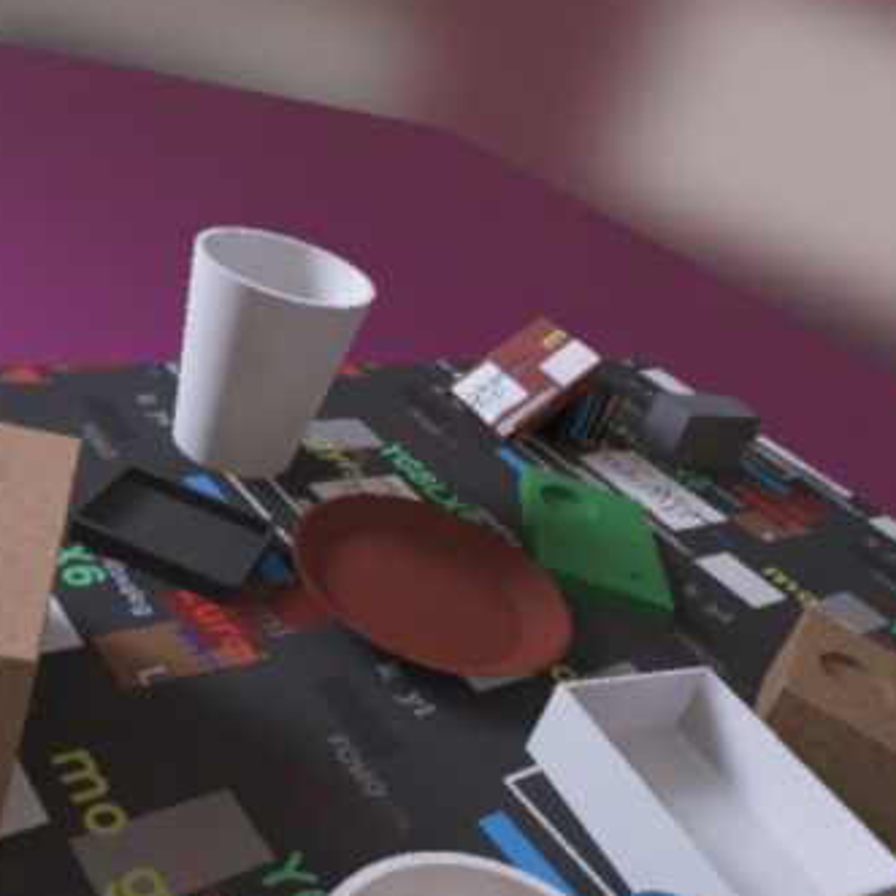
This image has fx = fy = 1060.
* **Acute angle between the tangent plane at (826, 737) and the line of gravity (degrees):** 0
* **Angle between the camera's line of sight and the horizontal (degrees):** 24
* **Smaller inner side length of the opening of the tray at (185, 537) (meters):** 0.054
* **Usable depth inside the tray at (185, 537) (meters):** 0.008
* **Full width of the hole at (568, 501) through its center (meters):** 0.036
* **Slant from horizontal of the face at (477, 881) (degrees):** 80
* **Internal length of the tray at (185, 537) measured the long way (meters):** 0.072
